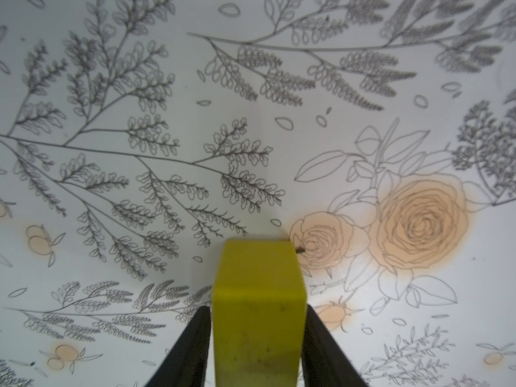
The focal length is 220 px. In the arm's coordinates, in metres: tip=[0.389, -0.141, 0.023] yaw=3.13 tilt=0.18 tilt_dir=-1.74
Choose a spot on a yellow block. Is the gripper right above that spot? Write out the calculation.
Yellow block: at (258, 293)
Going straight down, the gripper lands at: (251, 314)
Offset right in the picture: about 0.002 m
Offset up in the picture: about 0.029 m
Picture right, in the arm's axes = (cos(yaw), sin(yaw)) = (cos(3.13), sin(3.13)) = (-1.000, 0.012)
Picture up, in the arm's axes = (-sin(yaw), cos(yaw)) = (-0.012, -1.000)
Move = offset right * picture right + offset up * picture up = 0.002 * (-1.000, 0.012) + 0.029 * (-0.012, -1.000) = (-0.002, -0.029) m
Target = tip + move = (0.389, -0.141) + (-0.002, -0.029) = (0.387, -0.170) m
Distance to move = sqrt((-0.002)^2 + (-0.029)^2) = 0.029 m
Lined up (within 0.02 m)? 0.029 >= 0.02, so no
